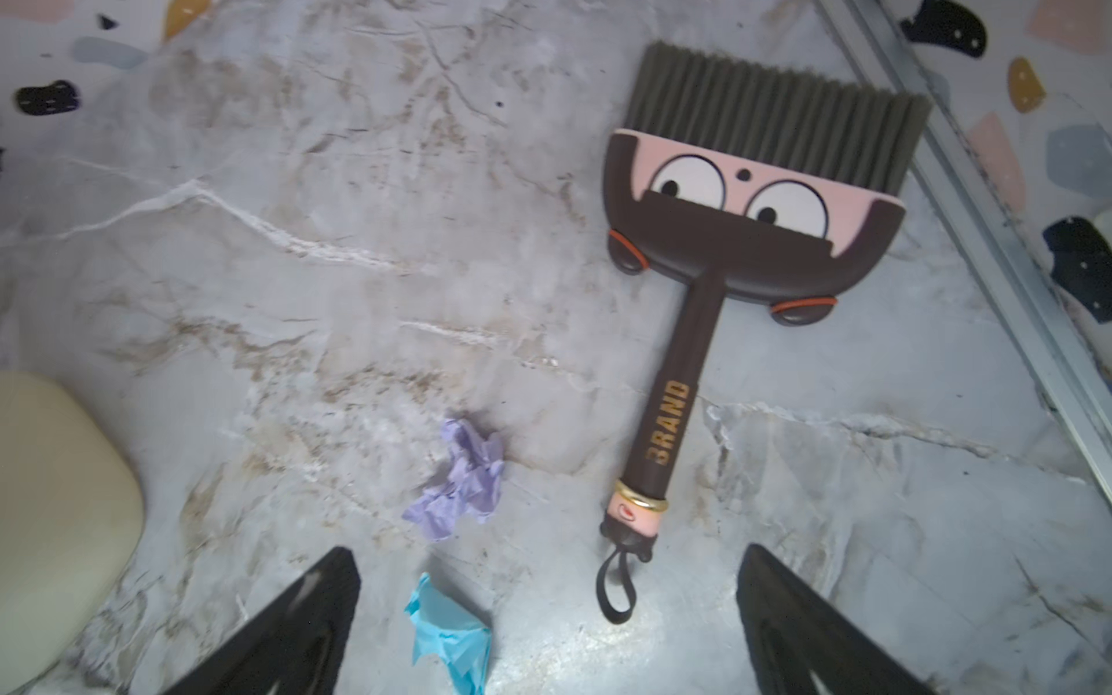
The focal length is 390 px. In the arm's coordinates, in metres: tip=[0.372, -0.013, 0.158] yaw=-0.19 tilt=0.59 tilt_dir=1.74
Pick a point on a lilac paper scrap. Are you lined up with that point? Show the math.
Lilac paper scrap: pixel (472, 488)
Where the gripper would land: (596, 453)
Offset right in the image ≈ -0.067 m
Offset up in the image ≈ -0.015 m
Image right, in the arm's axes = (cos(yaw), sin(yaw)) = (cos(-0.19), sin(-0.19)) = (0.982, -0.189)
Image up, in the arm's axes = (-sin(yaw), cos(yaw)) = (0.189, 0.982)
Move = offset right · image right + offset up · image up = -0.067 · (0.982, -0.189) + (-0.015) · (0.189, 0.982) = (-0.069, -0.002) m
Target = tip + move = (0.372, -0.013) + (-0.069, -0.002) = (0.303, -0.015) m
Distance to move = √((-0.069)² + (-0.002)²) = 0.069 m
Lined up (within 0.02 m)? 0.069 ≥ 0.02, so no
